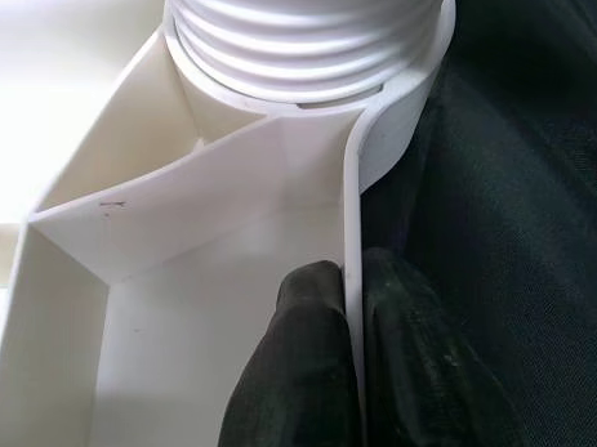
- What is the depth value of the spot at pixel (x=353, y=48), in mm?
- about 99 millimetres
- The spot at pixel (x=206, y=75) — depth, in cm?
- about 11 centimetres
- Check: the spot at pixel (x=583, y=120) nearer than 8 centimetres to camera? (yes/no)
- no
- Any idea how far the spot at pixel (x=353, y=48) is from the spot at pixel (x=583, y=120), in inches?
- about 3 inches
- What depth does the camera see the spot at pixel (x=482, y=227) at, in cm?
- about 13 centimetres
